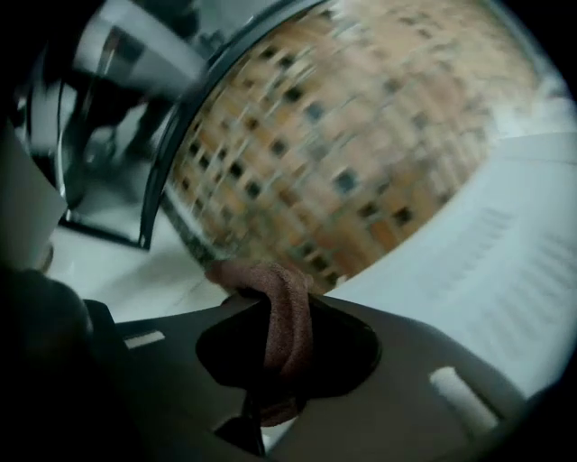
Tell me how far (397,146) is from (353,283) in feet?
0.993

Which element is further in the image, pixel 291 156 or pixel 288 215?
pixel 288 215

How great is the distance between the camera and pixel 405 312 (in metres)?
0.092

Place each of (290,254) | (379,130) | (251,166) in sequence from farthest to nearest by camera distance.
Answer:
(290,254) > (251,166) > (379,130)

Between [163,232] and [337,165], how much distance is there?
2.168ft

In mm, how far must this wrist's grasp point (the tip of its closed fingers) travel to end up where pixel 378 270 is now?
138

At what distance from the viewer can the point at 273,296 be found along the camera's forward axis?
8.2cm

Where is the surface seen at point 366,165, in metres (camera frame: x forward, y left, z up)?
(0.263, -0.168, 0.138)

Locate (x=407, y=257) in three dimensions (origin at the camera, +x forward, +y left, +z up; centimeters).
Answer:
(13.5, -14.4, -3.6)

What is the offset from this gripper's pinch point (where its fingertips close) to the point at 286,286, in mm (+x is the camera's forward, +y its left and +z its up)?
(-21, -4, 14)

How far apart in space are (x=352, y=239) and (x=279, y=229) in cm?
19.4

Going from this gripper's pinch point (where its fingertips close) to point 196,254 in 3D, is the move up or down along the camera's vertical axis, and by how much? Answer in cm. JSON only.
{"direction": "down", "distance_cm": 5.3}

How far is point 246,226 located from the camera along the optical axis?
1.273ft

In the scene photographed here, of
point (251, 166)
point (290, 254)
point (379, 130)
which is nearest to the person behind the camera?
point (379, 130)

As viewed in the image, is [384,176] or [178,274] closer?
[384,176]

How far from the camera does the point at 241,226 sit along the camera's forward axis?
39.3 cm

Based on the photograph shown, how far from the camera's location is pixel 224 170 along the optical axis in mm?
356

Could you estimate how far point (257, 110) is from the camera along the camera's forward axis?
0.281m

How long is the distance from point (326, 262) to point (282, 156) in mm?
295

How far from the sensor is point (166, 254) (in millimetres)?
399

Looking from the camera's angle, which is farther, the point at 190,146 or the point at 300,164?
the point at 190,146

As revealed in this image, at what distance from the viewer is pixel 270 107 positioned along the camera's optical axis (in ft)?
0.891

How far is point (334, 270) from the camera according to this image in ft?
1.181

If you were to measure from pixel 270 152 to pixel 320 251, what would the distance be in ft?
0.932

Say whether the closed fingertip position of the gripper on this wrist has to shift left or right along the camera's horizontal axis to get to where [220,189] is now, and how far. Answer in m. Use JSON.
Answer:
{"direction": "left", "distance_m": 0.204}

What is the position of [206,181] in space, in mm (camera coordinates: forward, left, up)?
(383, 270, 148)

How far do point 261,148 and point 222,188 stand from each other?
0.165 meters
